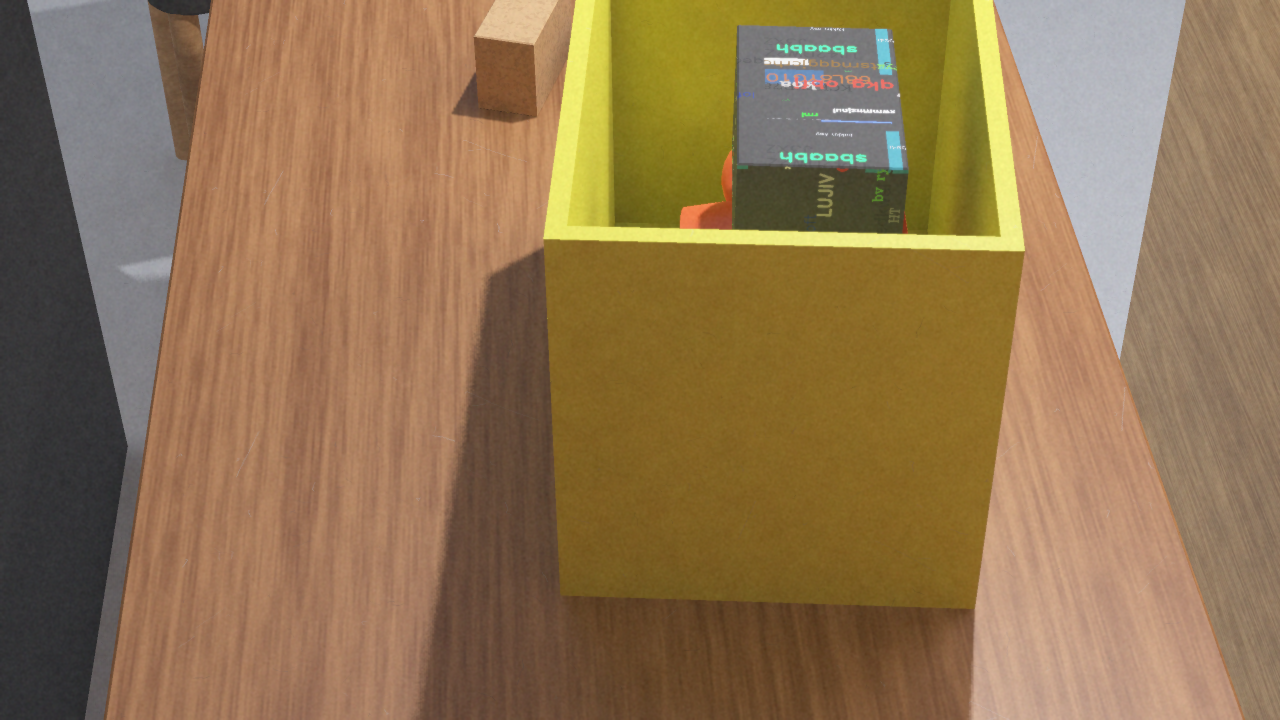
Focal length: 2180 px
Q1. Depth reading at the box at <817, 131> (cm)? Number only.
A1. 98.0

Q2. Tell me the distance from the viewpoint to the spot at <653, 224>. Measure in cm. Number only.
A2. 127.1

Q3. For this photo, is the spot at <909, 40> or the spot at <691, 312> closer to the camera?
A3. spot at <691, 312>

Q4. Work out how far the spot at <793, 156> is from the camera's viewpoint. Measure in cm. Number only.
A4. 96.3

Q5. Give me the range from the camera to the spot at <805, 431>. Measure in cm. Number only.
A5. 97.8

